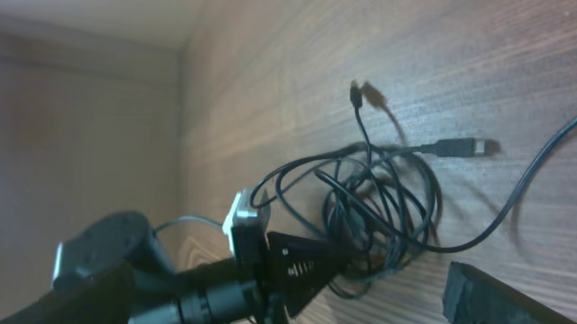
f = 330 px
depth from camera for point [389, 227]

Roughly 0.26 m from the viewpoint.

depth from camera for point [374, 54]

Roughly 0.29 m from the viewpoint.

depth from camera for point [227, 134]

Roughly 0.62 m from the viewpoint.

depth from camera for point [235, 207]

Roughly 0.34 m from the viewpoint.

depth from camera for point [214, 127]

Roughly 0.69 m from the viewpoint.

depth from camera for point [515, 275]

Roughly 0.19 m from the viewpoint.

